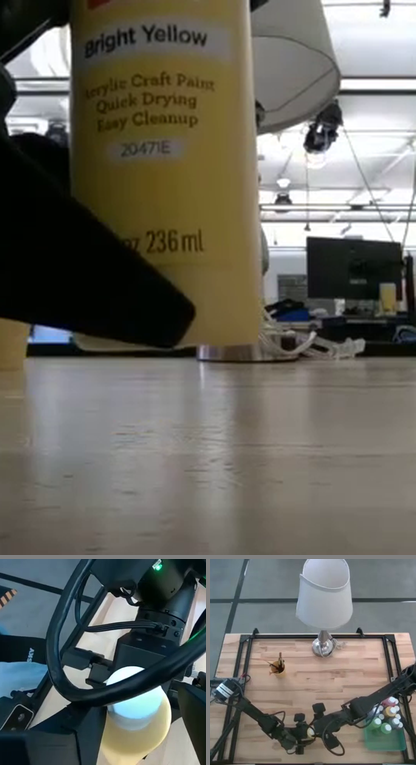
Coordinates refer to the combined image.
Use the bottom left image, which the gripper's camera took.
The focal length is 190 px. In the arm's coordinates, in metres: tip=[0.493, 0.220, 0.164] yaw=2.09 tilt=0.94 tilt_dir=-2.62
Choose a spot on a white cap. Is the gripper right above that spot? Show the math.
White cap: pixel (137, 710)
Spot straight below the gripper: (137, 743)
Offset right in the picture ≈ -0.006 m
Offset up in the picture ≈ -0.015 m (measured in the arm's xy plane; from this camera angle, the point appears above the landing spot)
Picture right, in the arm's axes = (cos(yaw), sin(yaw)) = (cos(2.09), sin(2.09)) = (-0.496, 0.868)
Picture up, in the arm's axes = (-sin(yaw), cos(yaw)) = (-0.868, -0.496)
Move = offset right × picture right + offset up × picture up = -0.006 × (-0.496, 0.868) + (-0.015) × (-0.868, -0.496) = (0.016, 0.002) m
New position = tip + move = (0.493, 0.220) + (0.016, 0.002) = (0.509, 0.222) m
Length of the move = √(0.016² + 0.002²) = 0.016 m
Lined up (within 0.02 m)? 0.016 < 0.02, so yes
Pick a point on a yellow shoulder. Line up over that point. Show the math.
Yellow shoulder: pixel (136, 731)
Spot straight below the gripper: (137, 743)
Offset right in the picture ≈ -0.006 m
Offset up in the picture ≈ -0.021 m (measured in the arm's xy plane; from this camera angle, the point appears above the landing spot)
Picture right, in the arm's axes = (cos(yaw), sin(yaw)) = (cos(2.09), sin(2.09)) = (-0.496, 0.868)
Picture up, in the arm's axes = (-sin(yaw), cos(yaw)) = (-0.868, -0.496)
Move = offset right × picture right + offset up × picture up = -0.006 × (-0.496, 0.868) + (-0.021) × (-0.868, -0.496) = (0.021, 0.005) m
New position = tip + move = (0.493, 0.220) + (0.021, 0.005) = (0.514, 0.225) m
Length of the move = √(0.021² + 0.005²) = 0.022 m
Already lined up (within 0.02 m)? 0.022 ≥ 0.02, so no
